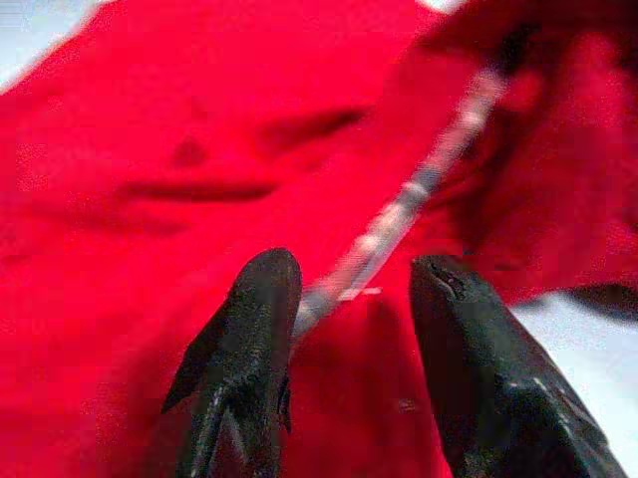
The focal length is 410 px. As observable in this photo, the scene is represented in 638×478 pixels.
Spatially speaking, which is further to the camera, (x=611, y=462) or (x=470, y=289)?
(x=470, y=289)

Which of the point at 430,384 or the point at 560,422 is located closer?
the point at 560,422

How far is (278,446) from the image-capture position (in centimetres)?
6.6

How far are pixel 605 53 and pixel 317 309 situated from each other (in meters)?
0.10

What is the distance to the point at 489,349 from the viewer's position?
0.06 metres

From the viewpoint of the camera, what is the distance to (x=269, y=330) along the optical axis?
69mm

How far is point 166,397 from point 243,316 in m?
0.02

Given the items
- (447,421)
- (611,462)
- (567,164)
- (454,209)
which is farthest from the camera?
(454,209)

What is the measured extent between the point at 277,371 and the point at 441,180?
0.10 meters

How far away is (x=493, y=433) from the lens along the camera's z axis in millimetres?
61

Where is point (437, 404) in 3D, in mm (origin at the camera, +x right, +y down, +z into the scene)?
(23, 33, 80)

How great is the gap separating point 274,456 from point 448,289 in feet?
0.14

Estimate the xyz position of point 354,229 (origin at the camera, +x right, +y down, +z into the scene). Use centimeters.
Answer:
(1.1, -0.3, 13.4)

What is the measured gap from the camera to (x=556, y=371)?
0.200 ft

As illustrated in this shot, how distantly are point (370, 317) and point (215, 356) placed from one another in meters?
0.07

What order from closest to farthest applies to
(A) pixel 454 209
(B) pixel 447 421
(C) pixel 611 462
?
(C) pixel 611 462 → (B) pixel 447 421 → (A) pixel 454 209

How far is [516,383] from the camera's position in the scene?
0.06 m

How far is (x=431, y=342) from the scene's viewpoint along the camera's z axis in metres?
0.08

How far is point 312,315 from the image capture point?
116mm

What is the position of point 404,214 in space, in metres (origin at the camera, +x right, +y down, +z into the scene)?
(0.027, -0.008, 0.135)

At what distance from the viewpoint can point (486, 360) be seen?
0.205 feet

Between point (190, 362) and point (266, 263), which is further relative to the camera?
point (266, 263)
